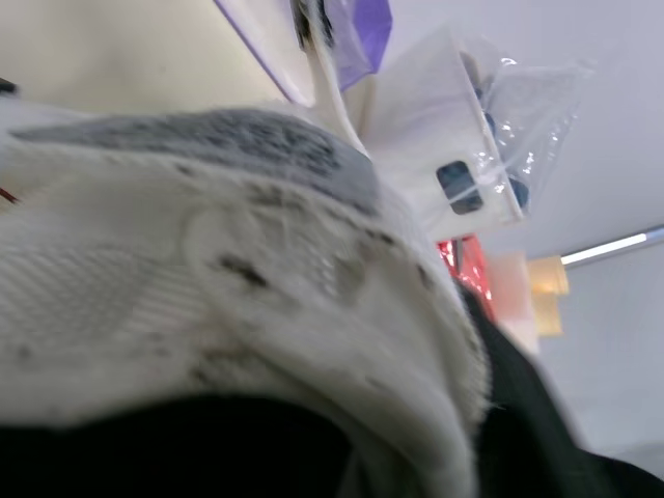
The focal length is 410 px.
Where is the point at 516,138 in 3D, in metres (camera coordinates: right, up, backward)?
(0.122, 0.075, -0.272)

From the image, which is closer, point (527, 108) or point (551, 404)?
point (551, 404)

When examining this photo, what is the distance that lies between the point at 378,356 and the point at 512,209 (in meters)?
0.25

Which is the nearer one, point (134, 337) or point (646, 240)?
point (134, 337)

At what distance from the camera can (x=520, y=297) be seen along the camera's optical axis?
50.9cm

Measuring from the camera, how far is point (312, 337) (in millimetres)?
61

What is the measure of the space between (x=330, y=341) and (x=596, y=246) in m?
0.96

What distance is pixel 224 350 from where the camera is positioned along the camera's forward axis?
61 mm

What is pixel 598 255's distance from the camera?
2.792ft

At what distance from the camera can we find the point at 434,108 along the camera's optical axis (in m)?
0.27

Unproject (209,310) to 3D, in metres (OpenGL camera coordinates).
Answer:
(-0.019, -0.009, -0.063)

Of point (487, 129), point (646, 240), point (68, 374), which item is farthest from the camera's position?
point (646, 240)

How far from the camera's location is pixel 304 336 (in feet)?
0.20

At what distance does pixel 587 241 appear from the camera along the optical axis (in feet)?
2.75

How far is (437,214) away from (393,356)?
0.778 feet

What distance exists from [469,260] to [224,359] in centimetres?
43.7

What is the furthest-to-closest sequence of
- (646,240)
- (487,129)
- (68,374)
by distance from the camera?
(646,240), (487,129), (68,374)

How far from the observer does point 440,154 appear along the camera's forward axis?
0.868ft

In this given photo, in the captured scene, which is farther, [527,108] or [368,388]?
[527,108]

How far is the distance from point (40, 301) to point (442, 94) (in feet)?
0.87

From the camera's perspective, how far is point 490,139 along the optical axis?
0.25 meters

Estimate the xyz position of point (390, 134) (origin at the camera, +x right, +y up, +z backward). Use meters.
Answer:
(0.040, 0.080, -0.283)
